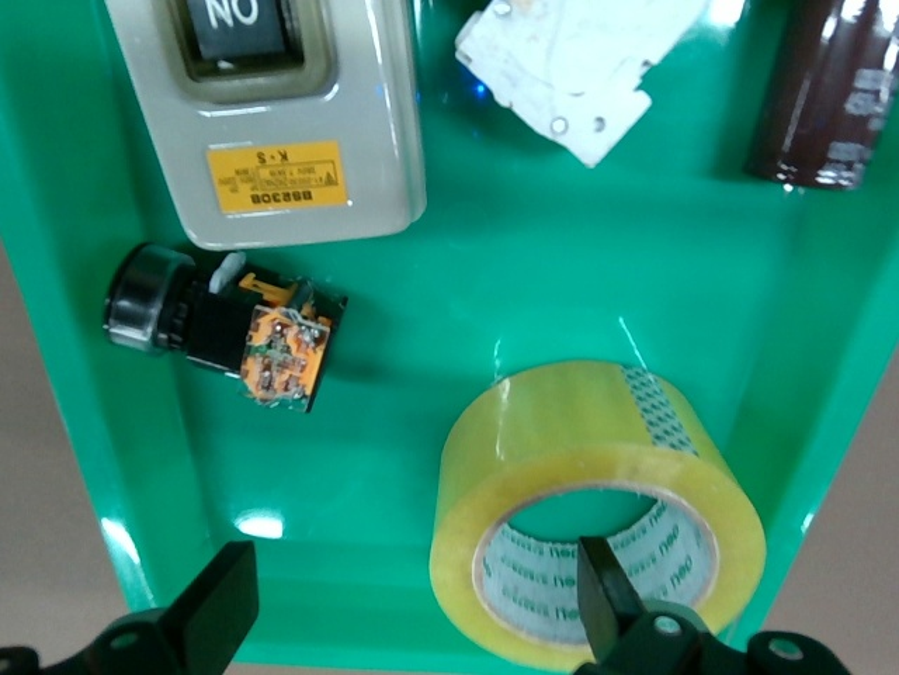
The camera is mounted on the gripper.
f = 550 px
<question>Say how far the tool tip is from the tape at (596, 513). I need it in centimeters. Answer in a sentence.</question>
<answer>That's about 10.0 centimeters.</answer>
